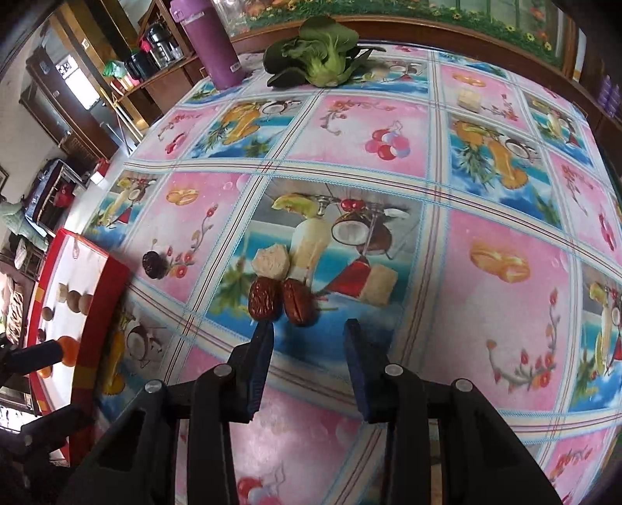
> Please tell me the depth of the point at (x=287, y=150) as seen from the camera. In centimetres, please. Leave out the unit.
20.8
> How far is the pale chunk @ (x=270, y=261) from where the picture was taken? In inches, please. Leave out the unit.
5.9
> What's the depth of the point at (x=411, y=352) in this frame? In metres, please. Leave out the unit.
0.121
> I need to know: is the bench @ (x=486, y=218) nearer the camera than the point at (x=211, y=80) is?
yes
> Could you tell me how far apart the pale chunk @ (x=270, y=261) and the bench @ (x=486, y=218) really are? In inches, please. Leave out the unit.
6.3
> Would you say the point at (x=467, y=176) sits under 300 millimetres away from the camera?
yes
